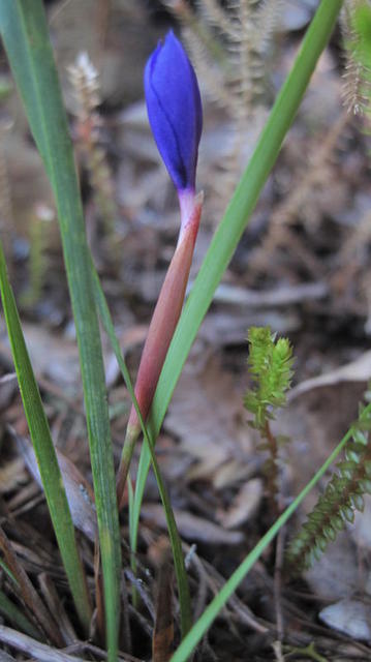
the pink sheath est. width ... 0.004 meters.
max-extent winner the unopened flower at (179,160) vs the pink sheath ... The unopened flower.
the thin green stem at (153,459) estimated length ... 0.060 meters.
